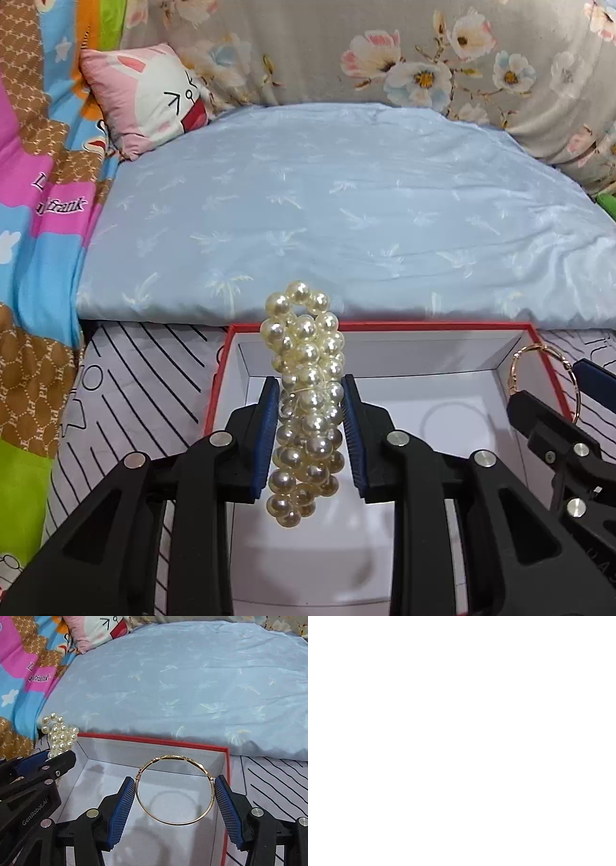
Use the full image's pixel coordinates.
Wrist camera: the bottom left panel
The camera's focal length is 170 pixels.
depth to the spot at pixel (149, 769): 25.1 centimetres
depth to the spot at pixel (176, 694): 31.8 centimetres
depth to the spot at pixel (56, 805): 8.9 centimetres
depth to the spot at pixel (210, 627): 66.2 centimetres
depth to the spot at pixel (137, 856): 16.9 centimetres
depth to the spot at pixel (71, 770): 24.8 centimetres
